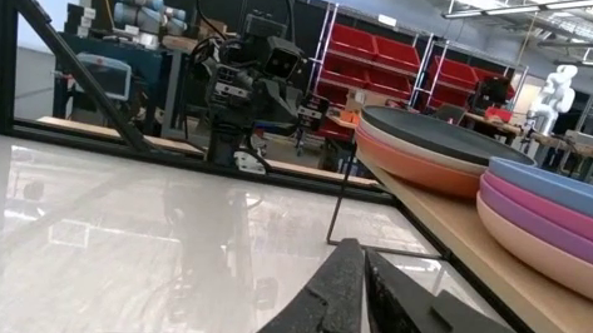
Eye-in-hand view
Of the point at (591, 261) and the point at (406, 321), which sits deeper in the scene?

point at (591, 261)

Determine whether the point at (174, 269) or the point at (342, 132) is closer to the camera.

point at (174, 269)

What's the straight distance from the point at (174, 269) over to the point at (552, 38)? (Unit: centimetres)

549.2

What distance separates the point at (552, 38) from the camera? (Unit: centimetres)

464.4

